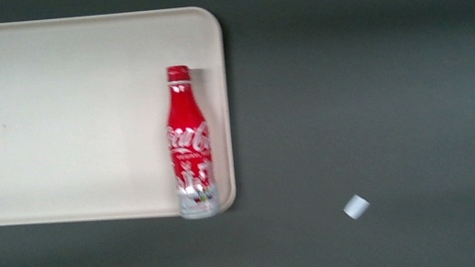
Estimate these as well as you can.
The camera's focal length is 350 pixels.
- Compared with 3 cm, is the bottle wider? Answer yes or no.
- Yes.
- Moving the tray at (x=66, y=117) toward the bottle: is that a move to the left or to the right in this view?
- Right.
